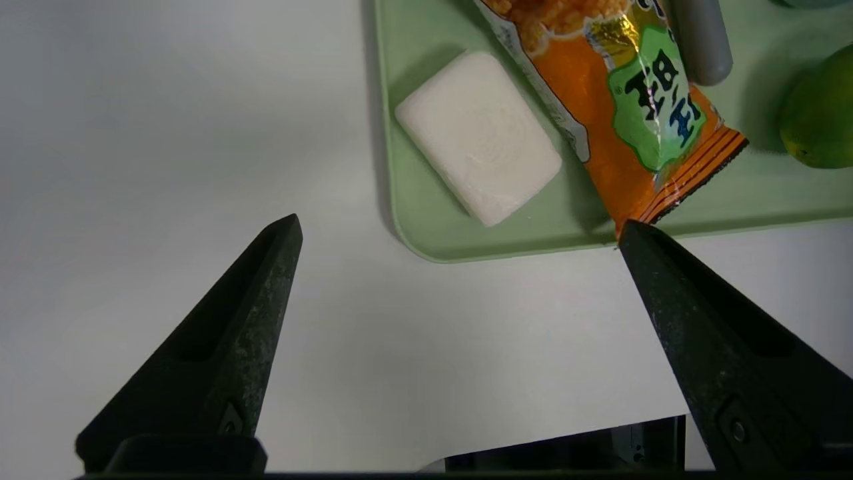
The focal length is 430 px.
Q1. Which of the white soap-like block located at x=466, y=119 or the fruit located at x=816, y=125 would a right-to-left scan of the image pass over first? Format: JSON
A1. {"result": "the fruit"}

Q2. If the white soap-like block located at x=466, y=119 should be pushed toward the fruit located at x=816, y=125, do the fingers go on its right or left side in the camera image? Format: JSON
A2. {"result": "left"}

